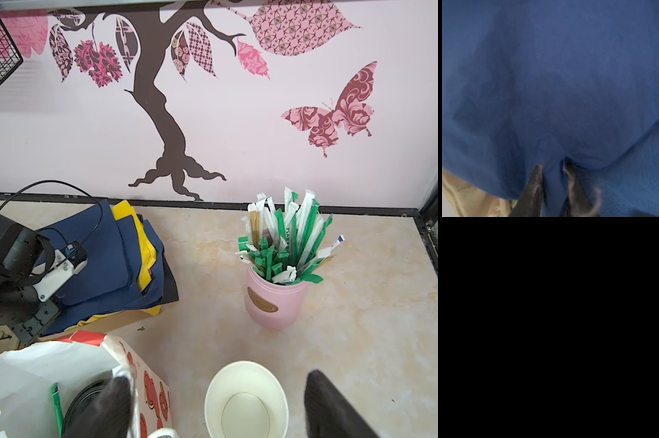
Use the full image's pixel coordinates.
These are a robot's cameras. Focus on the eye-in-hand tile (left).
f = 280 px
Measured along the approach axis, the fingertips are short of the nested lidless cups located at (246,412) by 6 inches.
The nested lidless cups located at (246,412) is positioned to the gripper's right.
